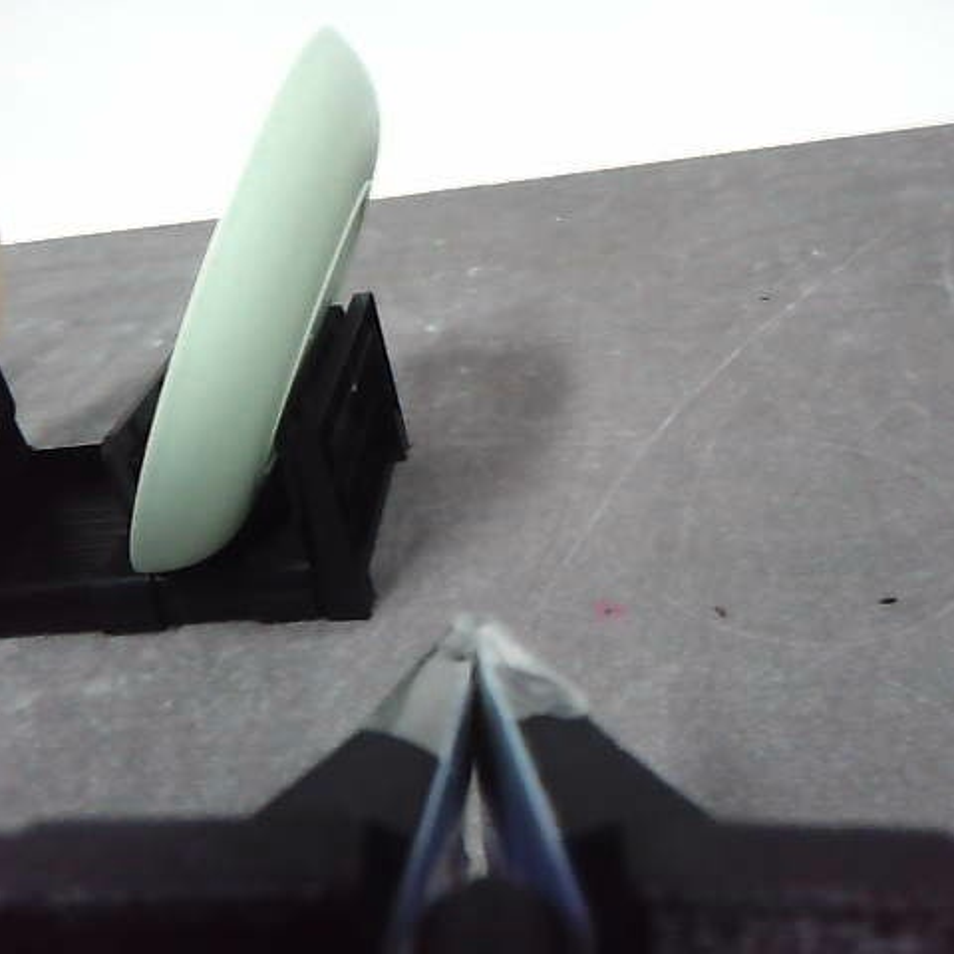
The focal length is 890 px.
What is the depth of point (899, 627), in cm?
28.1
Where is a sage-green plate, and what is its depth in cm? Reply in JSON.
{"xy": [269, 279], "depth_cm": 23.9}
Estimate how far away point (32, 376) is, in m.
0.56
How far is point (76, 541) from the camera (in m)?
0.39
